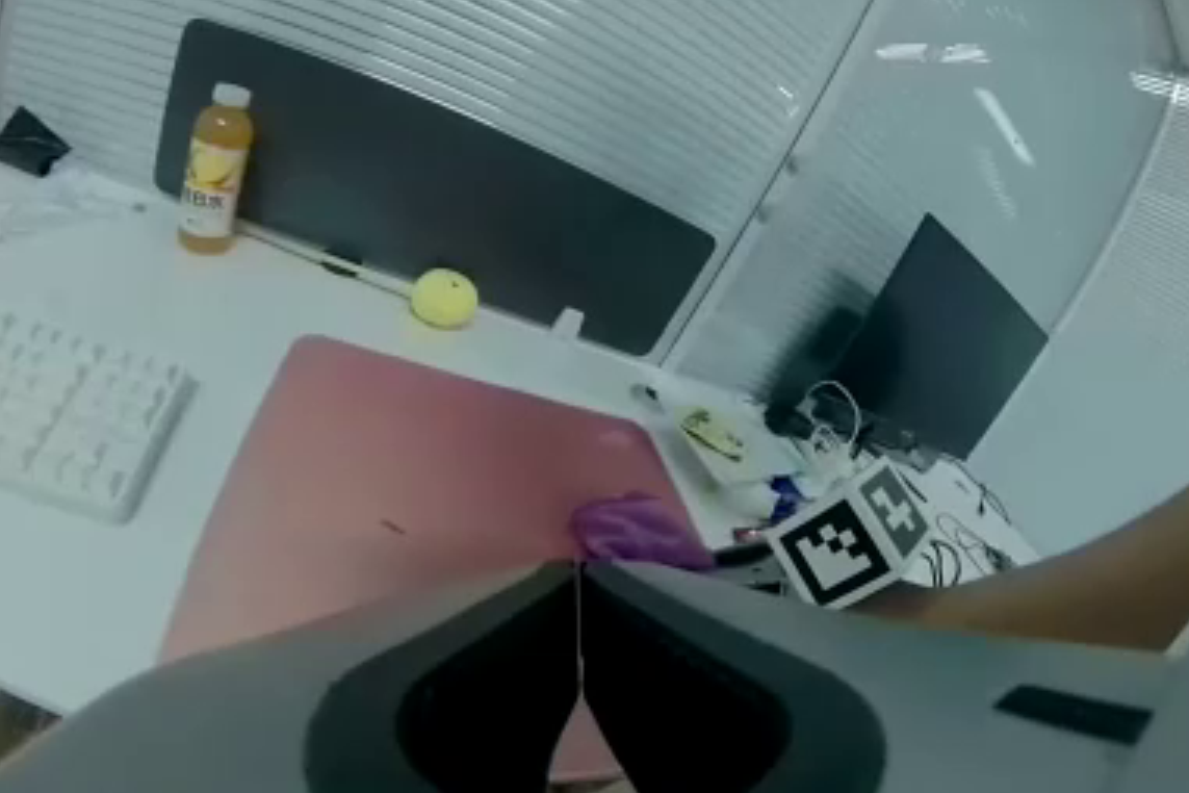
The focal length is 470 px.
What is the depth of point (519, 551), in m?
0.36
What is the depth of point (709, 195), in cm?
70.5
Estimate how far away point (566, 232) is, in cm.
65.3
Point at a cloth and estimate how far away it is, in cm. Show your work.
Location: (635, 529)
Endpoints: (569, 523), (696, 536)
Apparent span = √((696 − 569)² + (536 − 523)²) = 128 px
True span ≈ 11.2 cm
Distance from the camera = focal length × true span / apparent span = 470 × 11.2 / 128 = 41.1 cm
